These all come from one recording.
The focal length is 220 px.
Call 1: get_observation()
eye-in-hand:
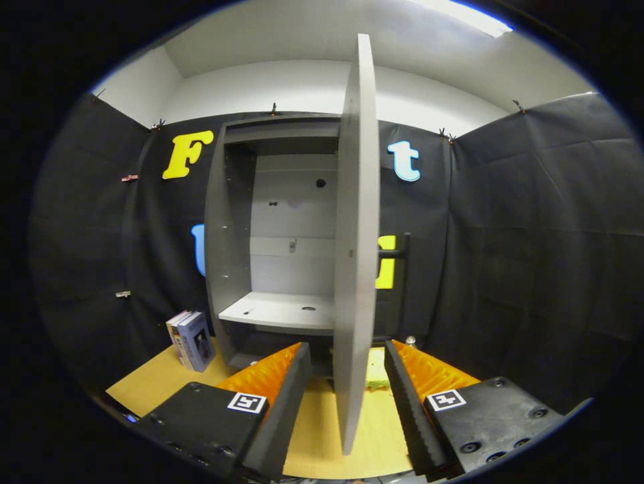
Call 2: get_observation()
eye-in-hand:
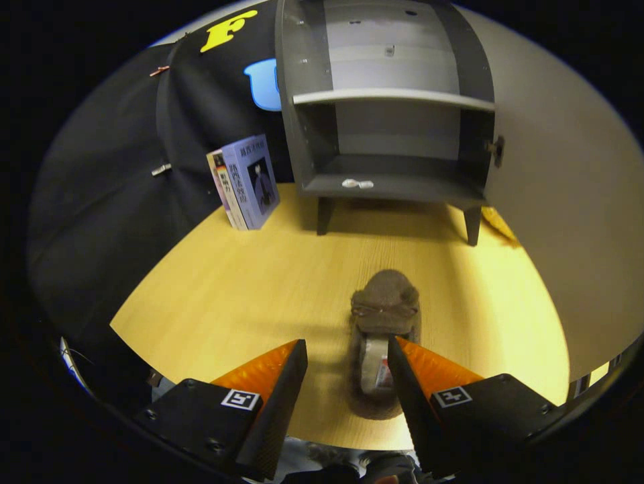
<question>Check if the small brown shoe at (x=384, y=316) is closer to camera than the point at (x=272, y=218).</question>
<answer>yes</answer>
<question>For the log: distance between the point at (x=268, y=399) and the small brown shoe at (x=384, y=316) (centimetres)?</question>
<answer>17.8 cm</answer>
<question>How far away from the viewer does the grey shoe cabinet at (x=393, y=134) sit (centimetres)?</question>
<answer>54.8 cm</answer>
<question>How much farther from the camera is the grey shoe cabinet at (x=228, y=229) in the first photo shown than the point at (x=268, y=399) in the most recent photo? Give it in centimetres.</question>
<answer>54.7 cm</answer>
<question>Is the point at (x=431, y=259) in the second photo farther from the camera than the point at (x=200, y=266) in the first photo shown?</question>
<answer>no</answer>
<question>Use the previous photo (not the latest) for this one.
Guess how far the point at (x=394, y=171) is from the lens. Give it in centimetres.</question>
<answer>102.4 cm</answer>
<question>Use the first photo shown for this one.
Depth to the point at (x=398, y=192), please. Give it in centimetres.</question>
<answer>102.7 cm</answer>
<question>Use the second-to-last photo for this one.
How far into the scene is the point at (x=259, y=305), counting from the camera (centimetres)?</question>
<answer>62.7 cm</answer>
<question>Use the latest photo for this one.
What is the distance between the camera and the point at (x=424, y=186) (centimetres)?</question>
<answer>38.4 cm</answer>
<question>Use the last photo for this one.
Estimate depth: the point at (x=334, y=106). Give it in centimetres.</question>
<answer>52.4 cm</answer>
